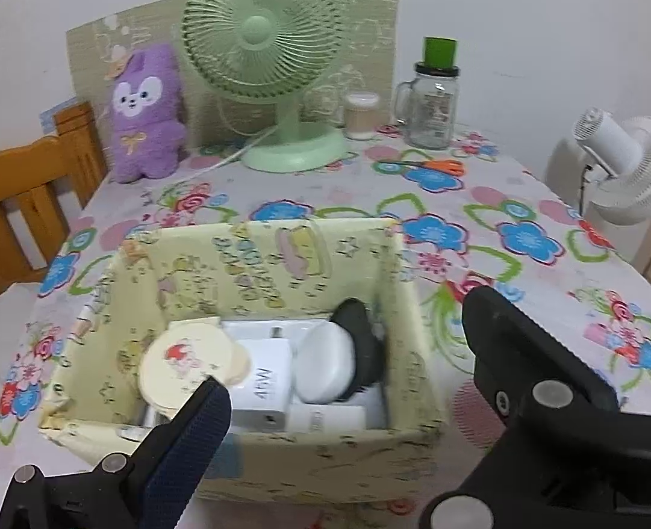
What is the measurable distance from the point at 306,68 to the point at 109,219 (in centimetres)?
33.4

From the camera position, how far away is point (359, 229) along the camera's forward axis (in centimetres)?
23.9

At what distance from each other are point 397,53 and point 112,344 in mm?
639

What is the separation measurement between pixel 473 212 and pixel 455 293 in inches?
6.02

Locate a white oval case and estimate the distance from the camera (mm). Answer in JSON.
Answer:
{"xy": [323, 361], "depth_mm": 221}

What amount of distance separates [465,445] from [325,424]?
96 millimetres

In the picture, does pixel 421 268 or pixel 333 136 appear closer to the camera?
pixel 421 268

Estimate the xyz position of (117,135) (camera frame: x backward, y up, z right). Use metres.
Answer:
(-0.500, 0.206, -0.339)

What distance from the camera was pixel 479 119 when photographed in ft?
2.287

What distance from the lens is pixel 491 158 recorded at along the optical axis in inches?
21.64

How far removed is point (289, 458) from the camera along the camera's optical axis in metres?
0.131

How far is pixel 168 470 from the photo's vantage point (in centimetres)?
7.3

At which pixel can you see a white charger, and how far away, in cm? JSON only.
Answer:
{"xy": [266, 375], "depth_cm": 22.6}

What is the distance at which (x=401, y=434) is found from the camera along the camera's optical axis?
0.126 metres

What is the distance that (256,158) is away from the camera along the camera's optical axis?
53.4cm

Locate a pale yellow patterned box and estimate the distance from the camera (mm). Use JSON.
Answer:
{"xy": [256, 244], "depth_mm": 247}

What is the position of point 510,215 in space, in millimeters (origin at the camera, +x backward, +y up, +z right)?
(-414, 63, 226)

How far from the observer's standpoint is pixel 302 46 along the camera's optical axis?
14.77 inches

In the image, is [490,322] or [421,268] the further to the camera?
[421,268]

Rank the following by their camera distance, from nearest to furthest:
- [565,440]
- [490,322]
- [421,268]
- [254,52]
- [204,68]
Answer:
[565,440] < [490,322] < [421,268] < [254,52] < [204,68]

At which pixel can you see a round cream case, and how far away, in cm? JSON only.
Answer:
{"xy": [185, 361], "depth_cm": 22.8}
